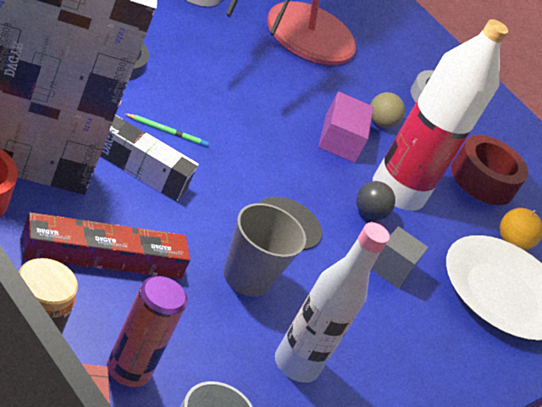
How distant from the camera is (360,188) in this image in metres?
1.701

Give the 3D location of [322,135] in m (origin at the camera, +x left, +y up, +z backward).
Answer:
(-0.078, 0.104, -1.809)

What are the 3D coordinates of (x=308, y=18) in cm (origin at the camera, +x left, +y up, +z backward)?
(-6.5, 31.7, -203.1)

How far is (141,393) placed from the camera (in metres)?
1.323

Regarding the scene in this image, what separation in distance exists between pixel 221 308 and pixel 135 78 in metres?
0.439

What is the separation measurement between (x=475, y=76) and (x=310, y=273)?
35.1cm

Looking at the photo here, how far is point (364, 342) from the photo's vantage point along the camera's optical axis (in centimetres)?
152.1

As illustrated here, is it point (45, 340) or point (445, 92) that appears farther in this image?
point (445, 92)

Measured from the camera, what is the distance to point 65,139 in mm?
1462

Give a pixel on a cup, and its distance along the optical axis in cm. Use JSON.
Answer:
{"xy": [268, 234], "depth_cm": 152.4}

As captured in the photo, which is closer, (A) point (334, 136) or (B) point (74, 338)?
(B) point (74, 338)

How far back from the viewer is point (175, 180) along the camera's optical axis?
1563 mm

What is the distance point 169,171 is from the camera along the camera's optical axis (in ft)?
5.115

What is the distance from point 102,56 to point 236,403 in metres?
0.435

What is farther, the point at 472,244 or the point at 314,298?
the point at 472,244

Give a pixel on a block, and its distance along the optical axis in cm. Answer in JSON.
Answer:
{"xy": [346, 127], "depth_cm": 176.9}

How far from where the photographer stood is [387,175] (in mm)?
1749

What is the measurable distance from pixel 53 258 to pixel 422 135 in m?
0.570

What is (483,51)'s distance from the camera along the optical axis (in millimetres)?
1611
